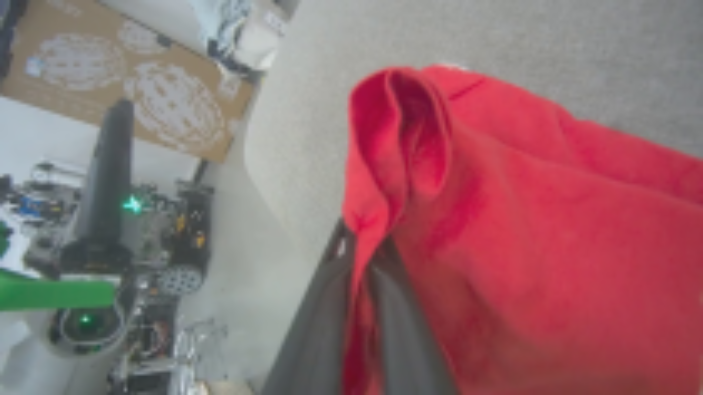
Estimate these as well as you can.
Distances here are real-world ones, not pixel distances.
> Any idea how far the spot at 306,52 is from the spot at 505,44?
26.8 cm
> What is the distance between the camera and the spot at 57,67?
127.3 cm
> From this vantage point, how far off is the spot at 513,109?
12.3 cm
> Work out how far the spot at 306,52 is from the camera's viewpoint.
36.0 cm
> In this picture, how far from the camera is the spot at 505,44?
16.3 cm
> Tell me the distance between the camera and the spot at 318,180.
28.8 cm
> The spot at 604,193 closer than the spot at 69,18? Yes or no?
yes
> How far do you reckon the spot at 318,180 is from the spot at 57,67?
185.3 cm
